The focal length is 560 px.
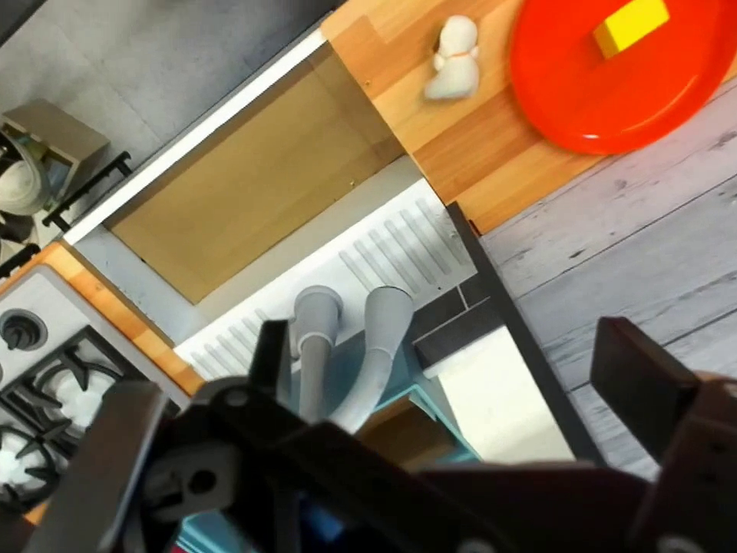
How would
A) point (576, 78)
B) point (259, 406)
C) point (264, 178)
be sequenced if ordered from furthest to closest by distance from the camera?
point (264, 178)
point (576, 78)
point (259, 406)

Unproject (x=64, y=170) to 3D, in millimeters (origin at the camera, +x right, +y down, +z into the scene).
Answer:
(-510, -179, 930)

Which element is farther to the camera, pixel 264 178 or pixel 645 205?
pixel 264 178

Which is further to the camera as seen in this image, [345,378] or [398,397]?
[345,378]

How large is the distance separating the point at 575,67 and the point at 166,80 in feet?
2.676

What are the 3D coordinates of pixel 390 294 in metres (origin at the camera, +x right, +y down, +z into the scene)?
(0.016, 0.014, 0.430)

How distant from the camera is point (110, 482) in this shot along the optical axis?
3.45 inches

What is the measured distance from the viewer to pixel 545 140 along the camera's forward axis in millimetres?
509

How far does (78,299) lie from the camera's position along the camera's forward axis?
56.1 centimetres

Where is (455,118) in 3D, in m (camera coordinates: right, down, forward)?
(0.076, -0.139, 0.499)

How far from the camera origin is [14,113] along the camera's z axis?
93.5cm

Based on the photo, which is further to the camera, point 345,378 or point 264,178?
point 264,178

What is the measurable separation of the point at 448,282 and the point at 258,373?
18.01 inches

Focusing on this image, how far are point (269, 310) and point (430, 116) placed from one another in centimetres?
24.9

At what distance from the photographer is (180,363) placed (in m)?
0.606

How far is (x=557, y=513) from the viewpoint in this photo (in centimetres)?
8.7

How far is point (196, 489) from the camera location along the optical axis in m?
0.113

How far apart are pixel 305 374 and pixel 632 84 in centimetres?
36.3

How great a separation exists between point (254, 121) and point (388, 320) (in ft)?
0.982

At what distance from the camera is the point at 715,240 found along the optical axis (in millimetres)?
389

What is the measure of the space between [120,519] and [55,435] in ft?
2.030

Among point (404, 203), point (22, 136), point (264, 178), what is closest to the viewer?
point (404, 203)

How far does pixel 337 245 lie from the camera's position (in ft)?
1.803
